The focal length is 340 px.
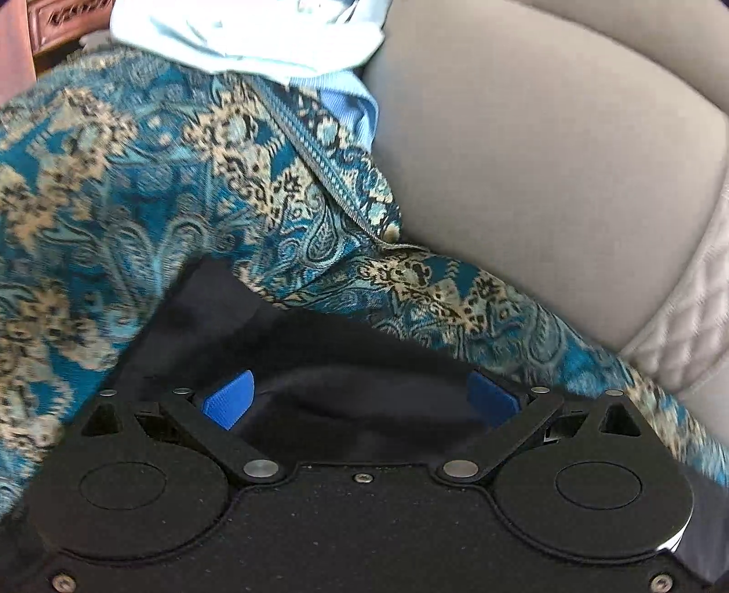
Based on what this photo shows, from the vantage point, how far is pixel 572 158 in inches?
8.03

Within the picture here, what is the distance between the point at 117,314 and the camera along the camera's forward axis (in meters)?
0.17

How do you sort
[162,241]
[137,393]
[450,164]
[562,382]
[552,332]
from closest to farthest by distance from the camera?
[137,393]
[162,241]
[562,382]
[552,332]
[450,164]

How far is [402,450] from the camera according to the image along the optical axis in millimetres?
169

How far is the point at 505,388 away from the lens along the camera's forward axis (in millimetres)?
105

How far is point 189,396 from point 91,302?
132 millimetres

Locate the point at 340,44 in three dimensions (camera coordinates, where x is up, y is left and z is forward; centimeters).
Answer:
(22.9, 2.2, 26.2)

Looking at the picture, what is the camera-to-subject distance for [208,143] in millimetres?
209

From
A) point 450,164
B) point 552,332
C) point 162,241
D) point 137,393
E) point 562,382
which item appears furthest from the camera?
point 450,164

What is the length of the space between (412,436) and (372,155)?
0.818 ft

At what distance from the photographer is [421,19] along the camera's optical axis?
244 millimetres

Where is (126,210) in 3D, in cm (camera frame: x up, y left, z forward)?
(4.8, 14.9, 17.2)

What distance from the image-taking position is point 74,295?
0.15 meters

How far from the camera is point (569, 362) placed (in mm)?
221

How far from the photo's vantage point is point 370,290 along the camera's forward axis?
25.7 cm

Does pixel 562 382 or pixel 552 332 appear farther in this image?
pixel 552 332

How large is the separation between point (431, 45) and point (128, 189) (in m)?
0.27

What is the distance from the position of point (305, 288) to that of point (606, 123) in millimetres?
263

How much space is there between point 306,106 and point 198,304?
18.1 cm

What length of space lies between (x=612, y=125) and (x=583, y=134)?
2.6cm

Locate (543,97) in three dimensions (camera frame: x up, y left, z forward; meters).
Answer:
(0.144, -0.137, 0.203)

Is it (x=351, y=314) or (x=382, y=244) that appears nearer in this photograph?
(x=351, y=314)
